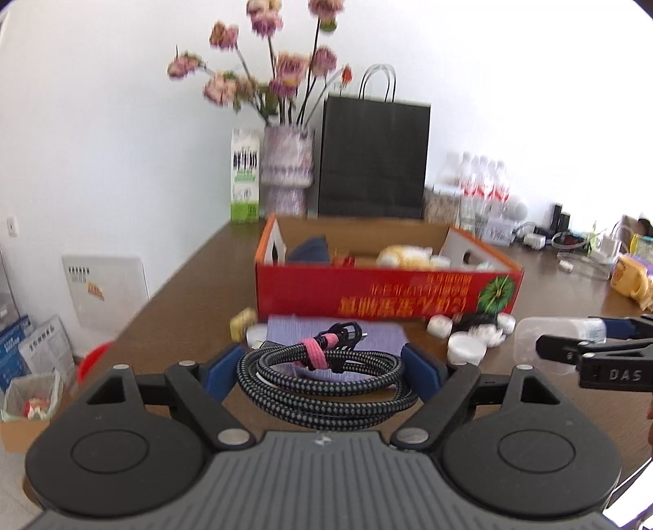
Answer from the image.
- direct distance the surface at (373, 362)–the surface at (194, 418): 10 cm
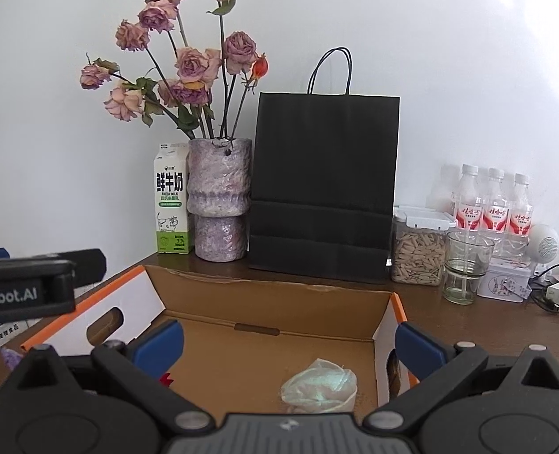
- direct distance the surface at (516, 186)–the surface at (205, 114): 61 cm
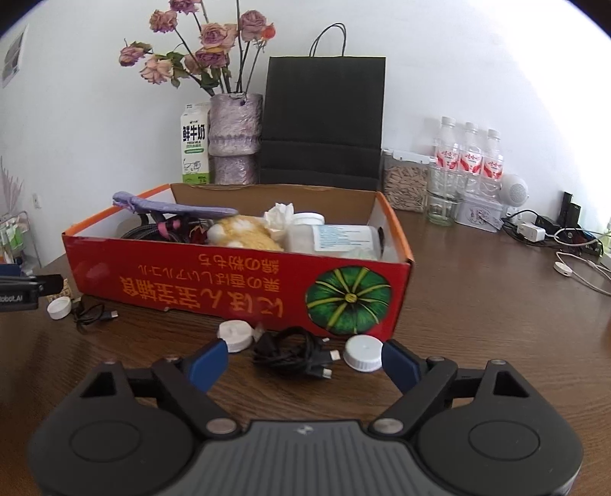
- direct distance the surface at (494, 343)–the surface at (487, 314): 5 cm
